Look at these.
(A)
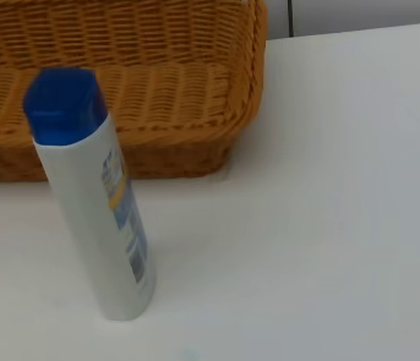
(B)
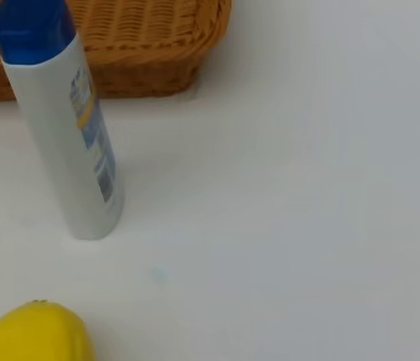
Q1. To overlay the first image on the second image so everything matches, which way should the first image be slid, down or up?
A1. up

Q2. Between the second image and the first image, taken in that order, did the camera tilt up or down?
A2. up

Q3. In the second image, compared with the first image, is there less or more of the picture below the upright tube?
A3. more

